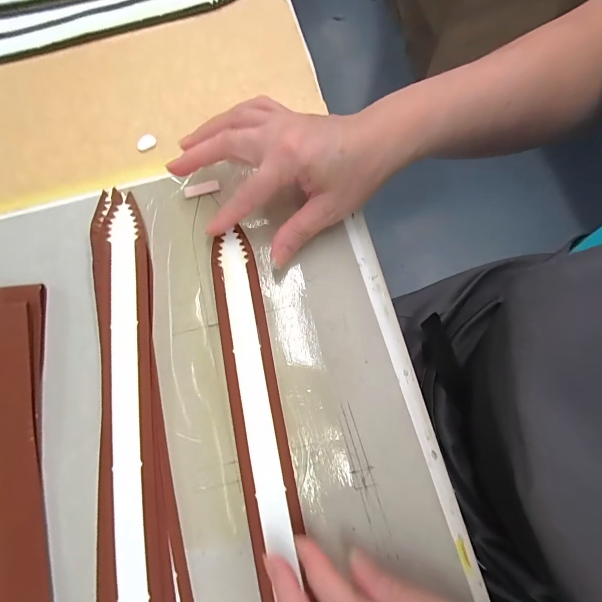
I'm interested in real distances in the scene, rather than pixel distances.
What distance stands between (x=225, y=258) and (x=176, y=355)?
0.277ft

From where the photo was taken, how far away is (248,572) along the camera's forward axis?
22.7 cm

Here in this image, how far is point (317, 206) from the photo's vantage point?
26.7cm

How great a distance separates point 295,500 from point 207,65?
0.386 m

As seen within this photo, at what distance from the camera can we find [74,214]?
307mm

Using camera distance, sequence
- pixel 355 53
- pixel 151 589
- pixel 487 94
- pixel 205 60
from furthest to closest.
pixel 355 53 > pixel 205 60 > pixel 487 94 > pixel 151 589

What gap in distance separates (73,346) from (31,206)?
13.3 centimetres

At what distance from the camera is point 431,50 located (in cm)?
126.4

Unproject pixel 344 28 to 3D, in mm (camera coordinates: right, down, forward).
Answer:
(165, -1050, 1475)

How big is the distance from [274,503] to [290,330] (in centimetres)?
12.1

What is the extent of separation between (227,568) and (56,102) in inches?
16.47

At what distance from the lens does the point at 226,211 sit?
272mm

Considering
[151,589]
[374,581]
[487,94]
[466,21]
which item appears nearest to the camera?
[374,581]

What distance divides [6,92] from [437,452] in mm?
488

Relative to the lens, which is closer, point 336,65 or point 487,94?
point 487,94

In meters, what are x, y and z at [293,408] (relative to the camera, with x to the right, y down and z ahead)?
(-0.005, 0.078, 0.259)

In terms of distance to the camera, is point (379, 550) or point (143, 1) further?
point (143, 1)

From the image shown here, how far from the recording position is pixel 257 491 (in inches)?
9.42

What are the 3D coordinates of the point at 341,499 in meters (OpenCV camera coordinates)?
(0.027, 0.134, 0.238)

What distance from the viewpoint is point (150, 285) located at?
28.4 cm

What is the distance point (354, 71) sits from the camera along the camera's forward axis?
1.503 m

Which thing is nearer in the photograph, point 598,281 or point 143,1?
point 598,281

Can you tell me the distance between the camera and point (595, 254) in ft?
0.663
